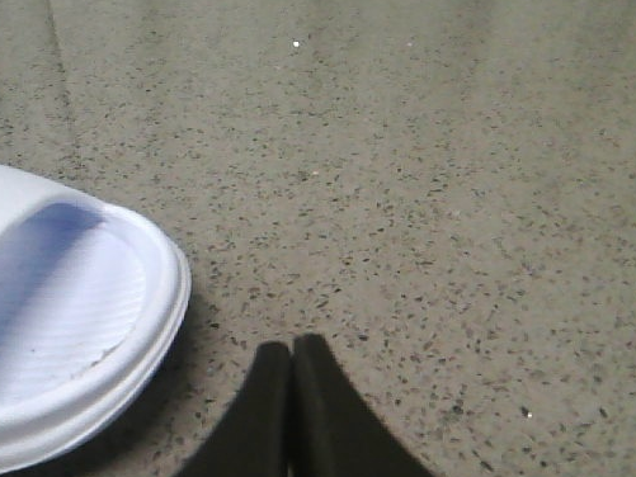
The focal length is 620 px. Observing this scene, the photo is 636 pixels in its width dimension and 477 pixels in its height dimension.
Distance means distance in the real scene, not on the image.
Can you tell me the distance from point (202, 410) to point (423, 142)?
17.5cm

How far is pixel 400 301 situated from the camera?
206mm

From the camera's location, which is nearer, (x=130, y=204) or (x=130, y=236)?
(x=130, y=236)

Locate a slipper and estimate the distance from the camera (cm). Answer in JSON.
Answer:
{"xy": [8, 330], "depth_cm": 15.9}

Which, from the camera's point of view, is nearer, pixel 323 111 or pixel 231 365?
pixel 231 365

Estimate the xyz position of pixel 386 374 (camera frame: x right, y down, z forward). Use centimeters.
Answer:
(2.0, 3.9, 18.1)

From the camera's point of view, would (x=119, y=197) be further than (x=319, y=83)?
No

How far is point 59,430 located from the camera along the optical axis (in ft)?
0.463

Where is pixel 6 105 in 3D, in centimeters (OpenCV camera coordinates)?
(-16.1, -6.9, 31.6)

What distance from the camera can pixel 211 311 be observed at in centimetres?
19.9

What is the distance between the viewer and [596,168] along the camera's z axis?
279mm

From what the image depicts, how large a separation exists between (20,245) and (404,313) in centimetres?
11.6

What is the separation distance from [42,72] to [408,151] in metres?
0.219

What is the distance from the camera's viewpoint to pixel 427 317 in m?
0.200

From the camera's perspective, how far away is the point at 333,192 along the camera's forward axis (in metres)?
0.258

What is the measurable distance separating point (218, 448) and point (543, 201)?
0.687 ft

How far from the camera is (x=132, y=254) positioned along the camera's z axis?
7.35 inches

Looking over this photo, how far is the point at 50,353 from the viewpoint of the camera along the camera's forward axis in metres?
0.157
